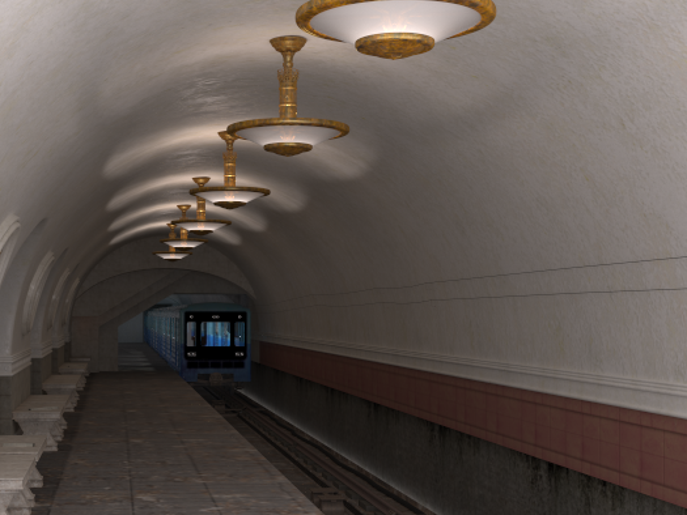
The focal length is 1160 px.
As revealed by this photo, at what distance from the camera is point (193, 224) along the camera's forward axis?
61.3 ft

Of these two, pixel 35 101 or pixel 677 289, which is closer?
pixel 35 101

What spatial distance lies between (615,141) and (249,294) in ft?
84.6

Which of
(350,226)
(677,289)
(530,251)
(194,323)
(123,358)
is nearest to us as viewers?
(677,289)

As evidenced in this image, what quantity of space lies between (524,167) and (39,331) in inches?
480

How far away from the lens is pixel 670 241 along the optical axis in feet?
28.7

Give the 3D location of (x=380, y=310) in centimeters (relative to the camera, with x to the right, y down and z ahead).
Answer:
(58, 85, 1860)

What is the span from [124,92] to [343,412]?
13486 mm

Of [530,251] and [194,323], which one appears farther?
[194,323]

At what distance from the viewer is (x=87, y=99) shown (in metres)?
8.99

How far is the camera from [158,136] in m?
13.5

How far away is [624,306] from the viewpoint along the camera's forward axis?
9.84m

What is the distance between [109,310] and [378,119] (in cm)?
2377

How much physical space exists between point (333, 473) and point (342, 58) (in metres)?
10.7

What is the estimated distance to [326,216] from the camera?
1847 centimetres

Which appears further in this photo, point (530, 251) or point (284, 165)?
point (284, 165)

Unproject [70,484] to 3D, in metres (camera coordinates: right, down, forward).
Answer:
(-2.81, 2.33, 11.67)

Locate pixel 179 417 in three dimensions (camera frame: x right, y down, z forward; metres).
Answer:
(-2.76, 2.71, 19.40)

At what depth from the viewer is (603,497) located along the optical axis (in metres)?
10.6

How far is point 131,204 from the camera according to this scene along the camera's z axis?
20862 mm

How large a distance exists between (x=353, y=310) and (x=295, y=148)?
11321 millimetres

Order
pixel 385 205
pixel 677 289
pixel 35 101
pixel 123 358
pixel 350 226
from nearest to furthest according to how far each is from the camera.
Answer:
1. pixel 35 101
2. pixel 677 289
3. pixel 385 205
4. pixel 350 226
5. pixel 123 358

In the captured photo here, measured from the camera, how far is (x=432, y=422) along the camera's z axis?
16.2 metres
